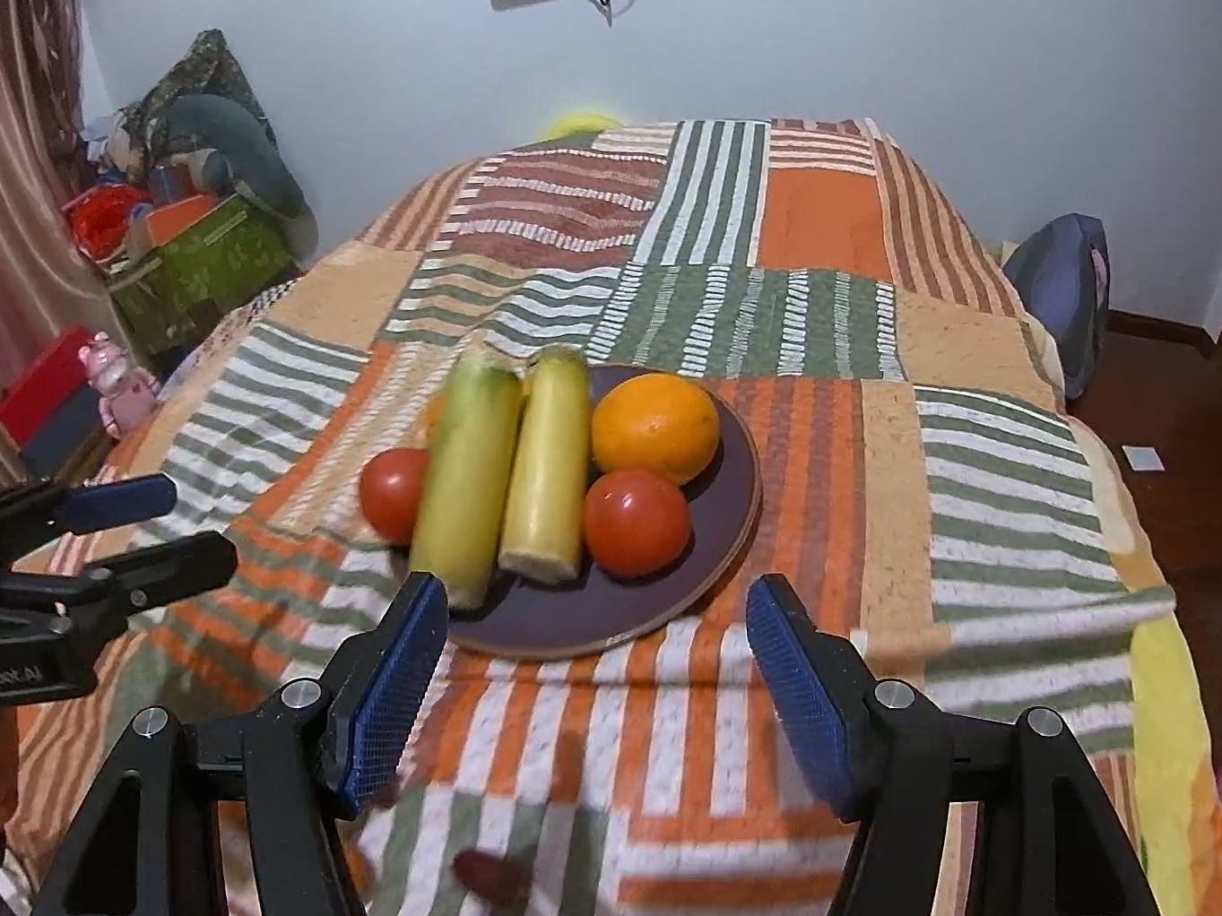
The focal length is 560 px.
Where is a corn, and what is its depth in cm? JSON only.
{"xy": [537, 544], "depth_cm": 23.3}
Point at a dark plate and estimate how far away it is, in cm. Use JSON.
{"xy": [527, 621], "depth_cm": 23.0}
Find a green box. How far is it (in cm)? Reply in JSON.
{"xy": [229, 257], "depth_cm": 124.1}
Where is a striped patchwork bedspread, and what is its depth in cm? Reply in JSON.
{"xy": [946, 520], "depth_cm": 23.1}
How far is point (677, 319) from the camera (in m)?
0.40
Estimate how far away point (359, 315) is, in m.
0.46
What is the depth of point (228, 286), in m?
1.25
